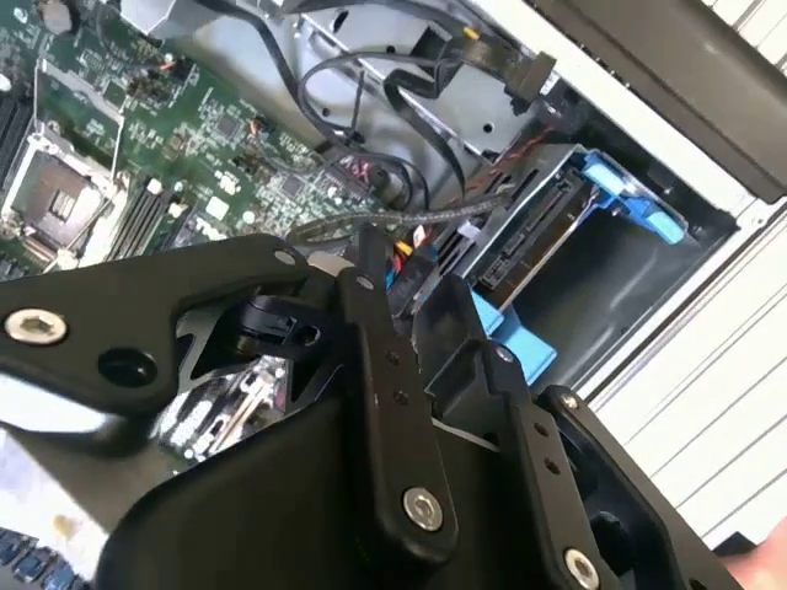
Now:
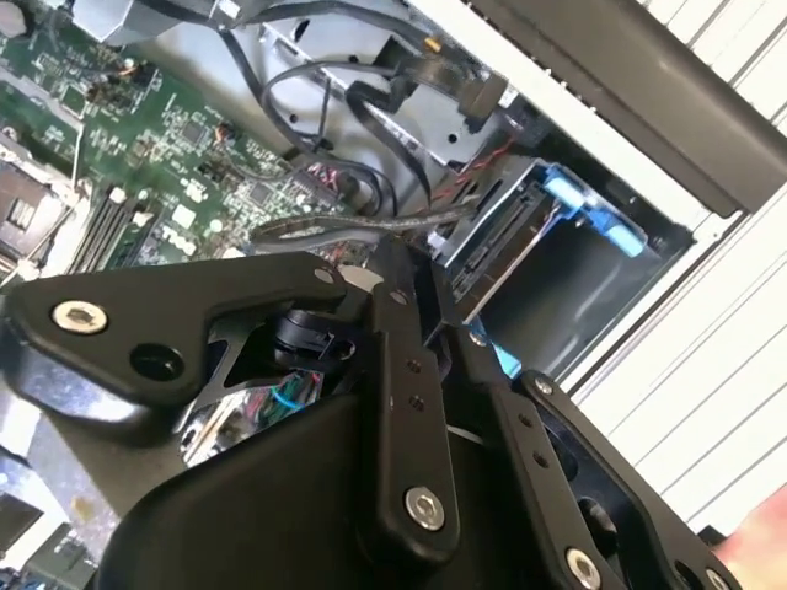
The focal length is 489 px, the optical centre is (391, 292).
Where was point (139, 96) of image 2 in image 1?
[177, 90]
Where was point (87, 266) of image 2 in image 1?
[123, 256]
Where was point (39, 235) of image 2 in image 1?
[79, 226]
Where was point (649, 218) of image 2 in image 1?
[690, 204]
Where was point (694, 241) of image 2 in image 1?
[737, 228]
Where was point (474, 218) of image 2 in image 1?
[509, 206]
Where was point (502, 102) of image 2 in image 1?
[543, 89]
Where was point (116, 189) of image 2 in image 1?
[153, 181]
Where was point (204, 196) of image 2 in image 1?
[237, 188]
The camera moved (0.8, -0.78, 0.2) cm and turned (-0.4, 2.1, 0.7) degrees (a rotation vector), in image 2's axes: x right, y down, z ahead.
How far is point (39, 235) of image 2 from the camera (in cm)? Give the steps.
Match in image 1: (79, 226)
Lens distortion: small
Corrected for the turn = (79, 226) rotated by (0.4, -2.1, -0.7) degrees = (52, 225)
Parallax in x = 52 - 39 = 13 px
Pixels from centre = 52 - 391 = -339 px
Depth = (focal length × move right - pixels from centre × move ahead) / parallax = (489 × 0.8 - (-339) × 0.2) / 13 = (391.2 - (-67.8)) / 13 = 459 / 13 = 35.3 cm
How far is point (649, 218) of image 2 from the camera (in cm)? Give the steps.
Match in image 1: (690, 204)
Lens distortion: small
Corrected for the turn = (690, 204) rotated by (0.4, -2.1, -0.7) degrees = (665, 199)
Parallax in y = 199 - 218 = -19 px
Pixels from centre = 199 - 292 = -93 px
Depth = (focal length × move down - pixels from centre × move ahead) / parallax = (489 × (-0.78) - (-93) × 0.2) / (-19) = (-381.42 - (-18.6)) / (-19) = -362.82 / (-19) = 19.1 cm
